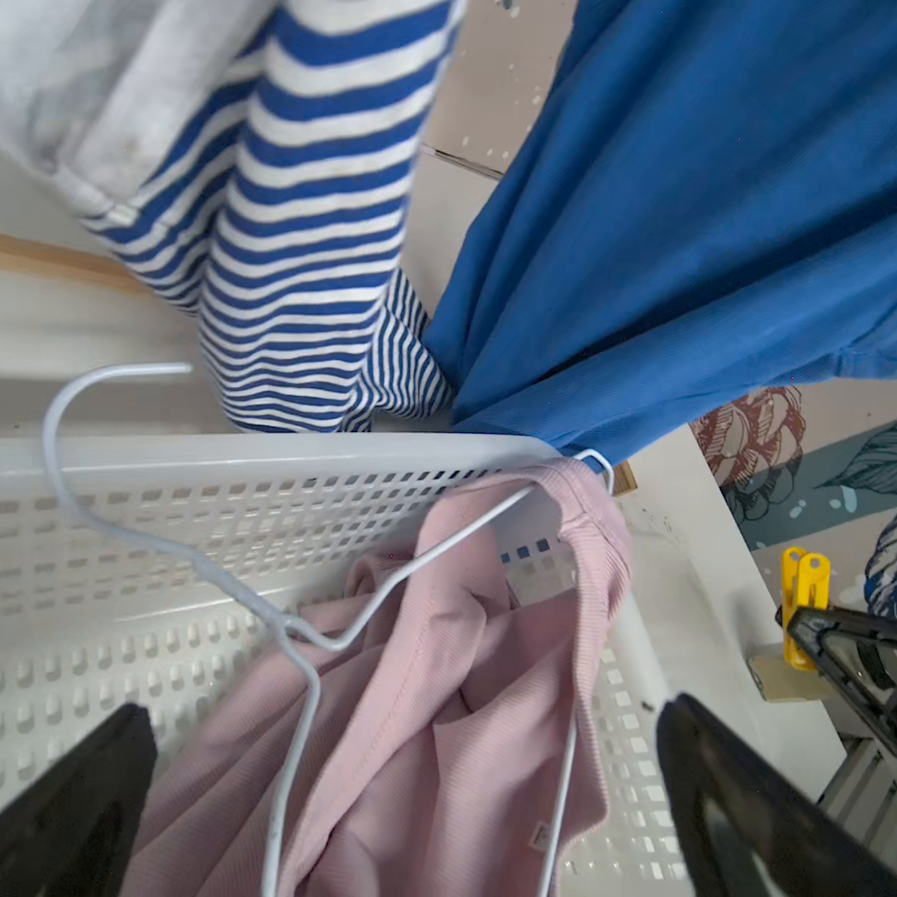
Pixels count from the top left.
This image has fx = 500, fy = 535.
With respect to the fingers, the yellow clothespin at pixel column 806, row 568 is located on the right.
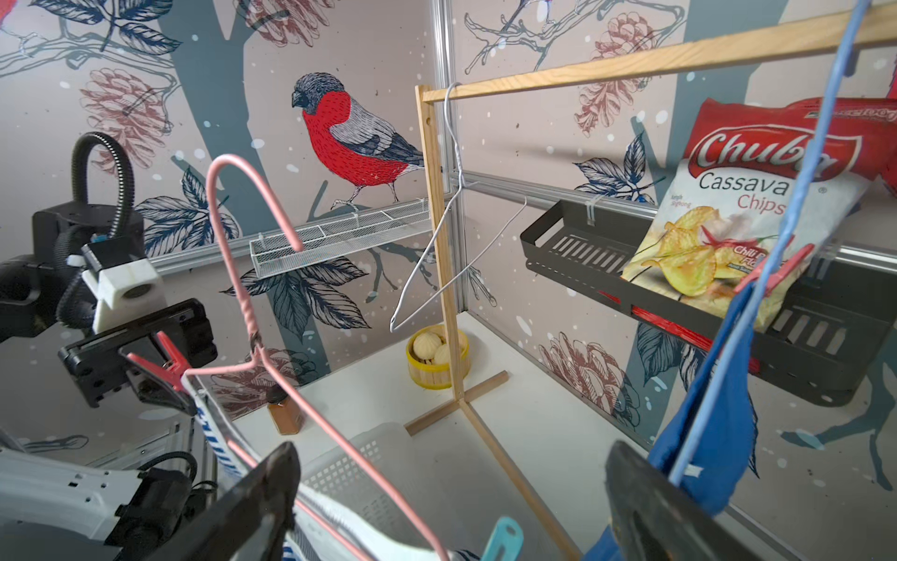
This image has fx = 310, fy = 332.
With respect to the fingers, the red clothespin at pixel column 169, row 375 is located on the left.
